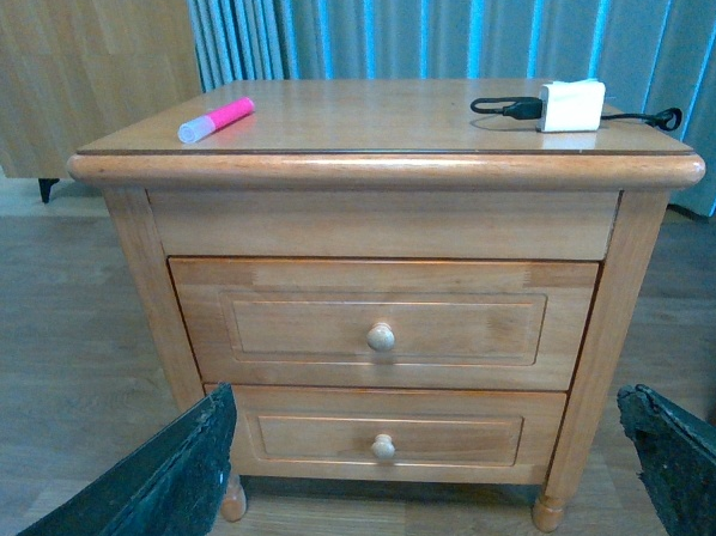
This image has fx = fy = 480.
Along the line the hand is pointing, how far ahead of the fingertips does the small round knob @ (x=381, y=337) lie? Answer in millimetres. Number only.
272
I need to center on the pink marker @ (x=218, y=120). Shift left or right?
left
Figure out whether the drawer @ (x=301, y=326) lies left or right of the hand.
left
How far does the white charger @ (x=571, y=104) sit from the gripper fingertips? Answer in millimetres. Number only.
364
Tell me which way, left or right, the TCP should go for the small round knob @ (x=381, y=337).
left
Along the viewing direction, how far away is the drawer @ (x=301, y=326)? Answer in millimetres. Number only.
447
